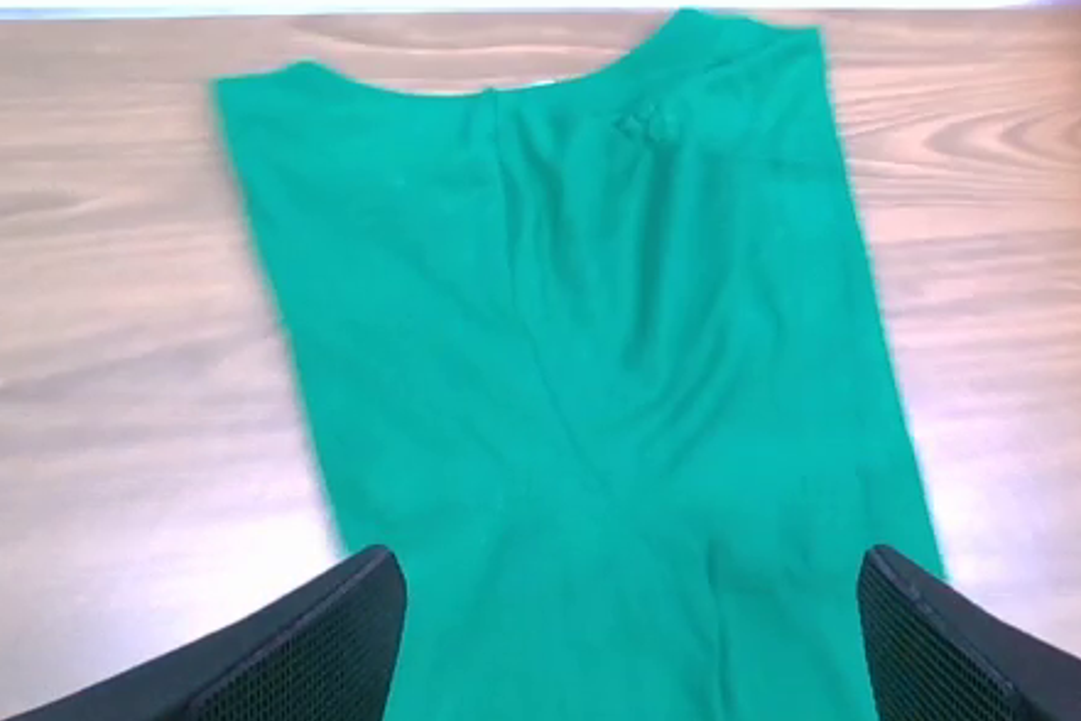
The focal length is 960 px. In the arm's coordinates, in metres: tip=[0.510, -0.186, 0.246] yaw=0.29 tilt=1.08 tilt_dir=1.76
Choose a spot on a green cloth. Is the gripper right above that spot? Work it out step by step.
Green cloth: pixel (579, 307)
Spot straight below the gripper: (542, 611)
Offset right in the picture ≈ 0.011 m
Offset up in the picture ≈ 0.119 m
Picture right, in the arm's axes = (cos(yaw), sin(yaw)) = (cos(0.29), sin(0.29)) = (0.958, 0.286)
Picture up, in the arm's axes = (-sin(yaw), cos(yaw)) = (-0.286, 0.958)
Move = offset right * picture right + offset up * picture up = 0.011 * (0.958, 0.286) + 0.119 * (-0.286, 0.958) = (-0.023, 0.117) m
Goal = tip + move = (0.510, -0.186) + (-0.023, 0.117) = (0.487, -0.069) m
Length of the move = sqrt((-0.023)^2 + 0.117^2) = 0.119 m
Lined up (within 0.02 m)? 0.119 >= 0.02, so no
